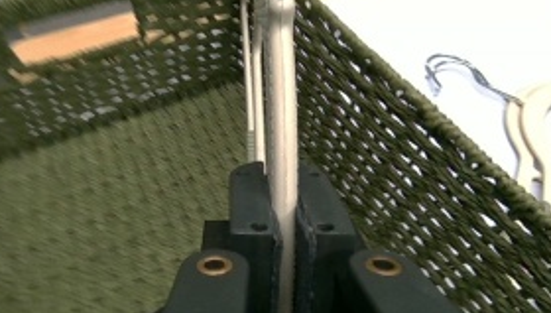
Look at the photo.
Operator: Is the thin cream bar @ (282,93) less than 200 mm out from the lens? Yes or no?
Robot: Yes
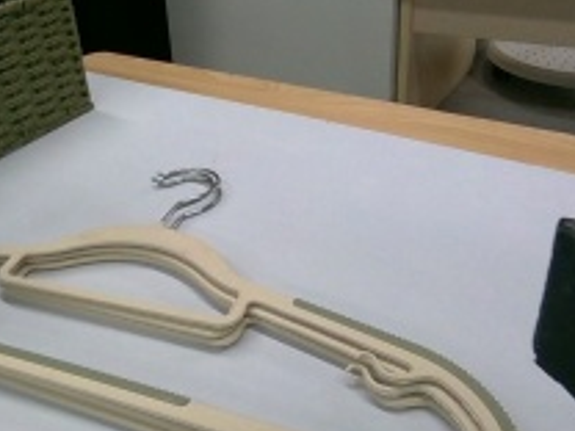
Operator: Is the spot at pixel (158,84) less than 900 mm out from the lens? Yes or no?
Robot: Yes
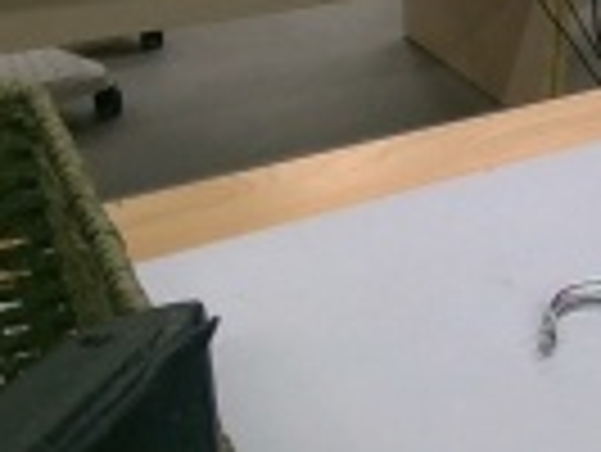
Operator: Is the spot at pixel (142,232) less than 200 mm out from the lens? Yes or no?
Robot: No
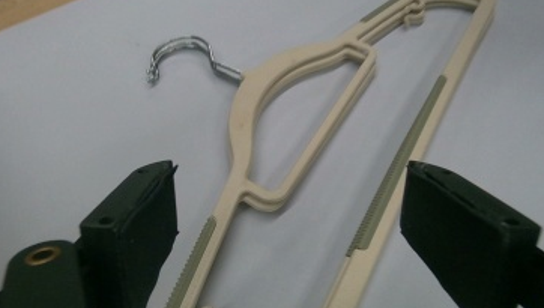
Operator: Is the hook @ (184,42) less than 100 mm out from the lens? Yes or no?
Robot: No
